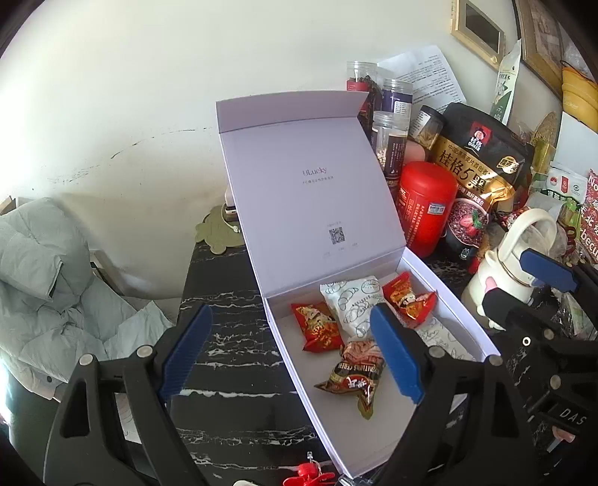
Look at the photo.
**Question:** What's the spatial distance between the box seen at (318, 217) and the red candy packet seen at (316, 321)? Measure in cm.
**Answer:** Roughly 13.0 cm.

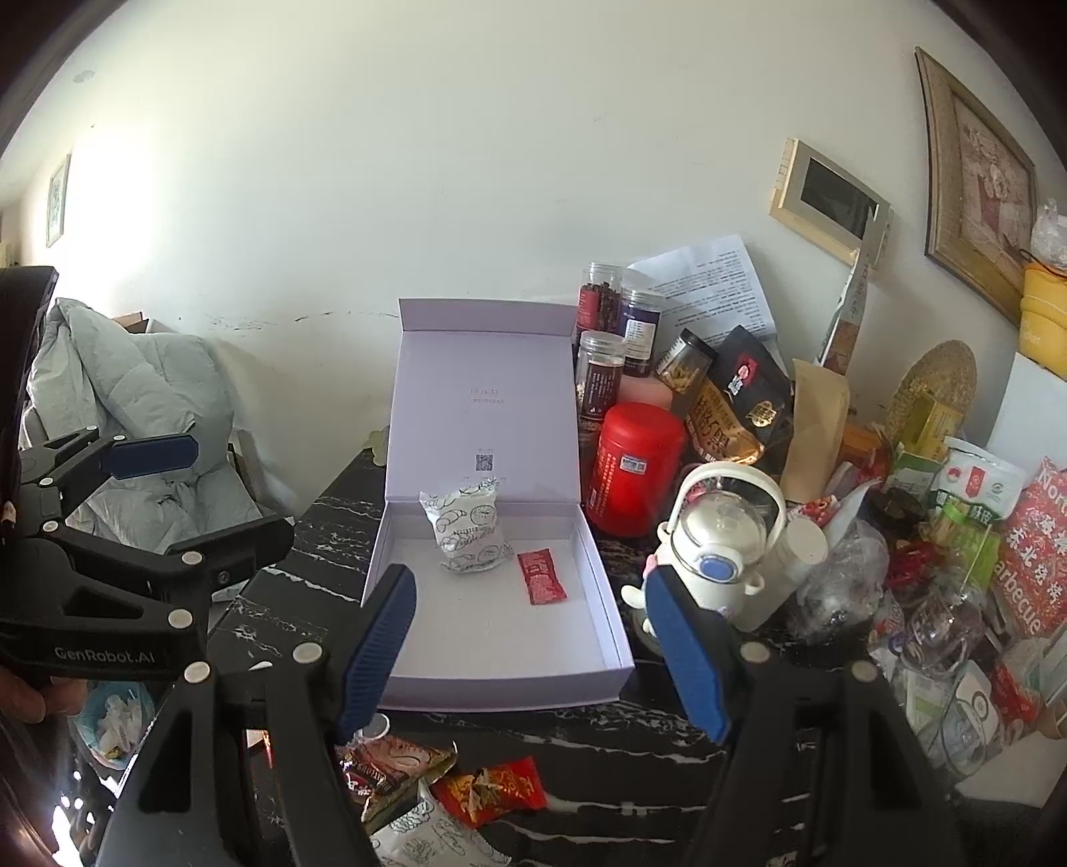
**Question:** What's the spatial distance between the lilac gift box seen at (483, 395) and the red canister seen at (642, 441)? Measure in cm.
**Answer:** Roughly 19.6 cm.

